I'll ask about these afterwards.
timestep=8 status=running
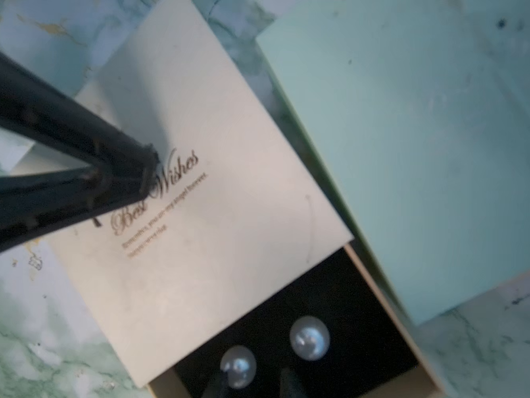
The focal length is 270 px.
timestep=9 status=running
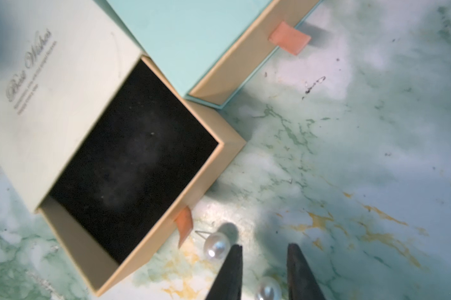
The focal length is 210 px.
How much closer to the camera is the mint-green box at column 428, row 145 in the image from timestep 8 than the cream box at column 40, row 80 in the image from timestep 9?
31 mm.
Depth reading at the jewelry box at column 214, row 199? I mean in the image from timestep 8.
Roughly 87 mm.
